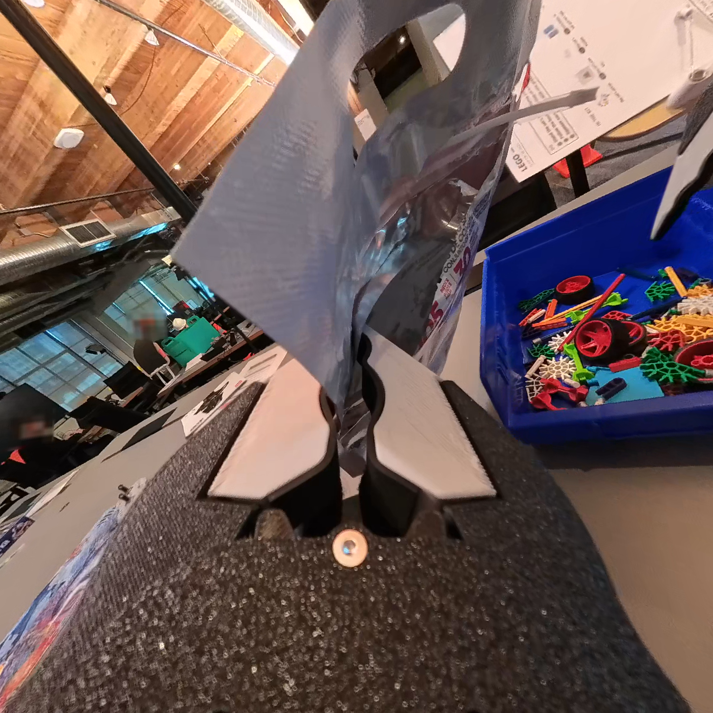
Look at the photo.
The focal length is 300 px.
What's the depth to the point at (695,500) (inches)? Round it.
Roughly 8 in
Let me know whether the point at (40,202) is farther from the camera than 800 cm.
No
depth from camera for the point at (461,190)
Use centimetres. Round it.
Roughly 13 cm
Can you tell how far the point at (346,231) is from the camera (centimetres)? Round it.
Roughly 9 cm
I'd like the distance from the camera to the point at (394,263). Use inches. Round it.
Roughly 5 in
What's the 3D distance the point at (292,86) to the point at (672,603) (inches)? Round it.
Roughly 12 in
